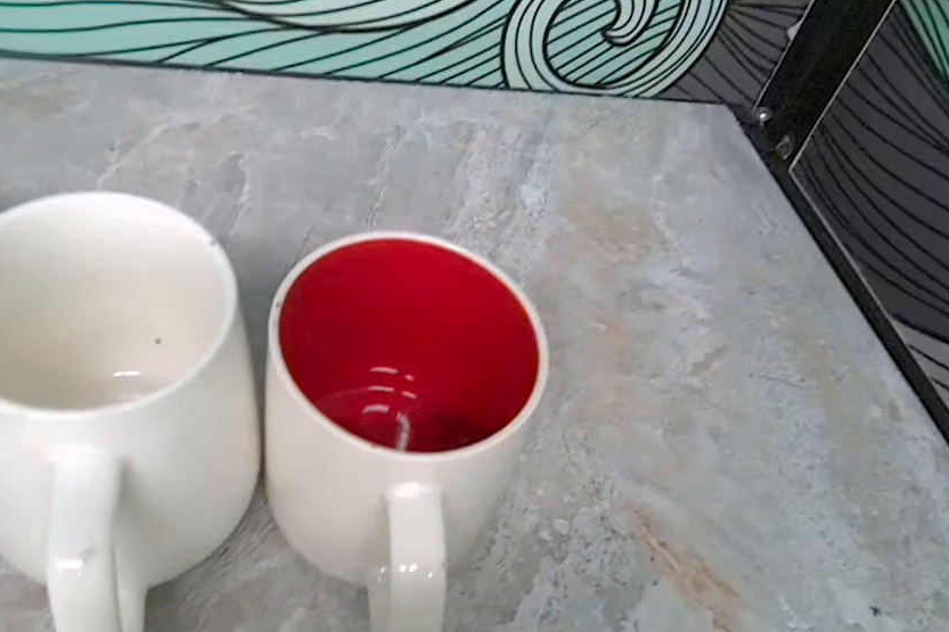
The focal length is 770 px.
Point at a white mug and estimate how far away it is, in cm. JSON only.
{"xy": [81, 296], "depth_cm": 25.1}
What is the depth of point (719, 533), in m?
0.307
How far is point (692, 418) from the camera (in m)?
0.342
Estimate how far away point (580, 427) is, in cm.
32.8
